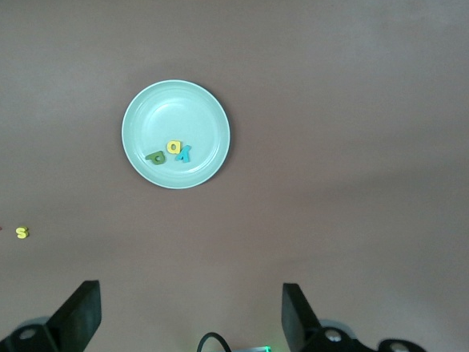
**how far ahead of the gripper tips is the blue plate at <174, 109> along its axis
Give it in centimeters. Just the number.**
42.4

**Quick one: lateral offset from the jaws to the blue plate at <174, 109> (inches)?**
left 2.3

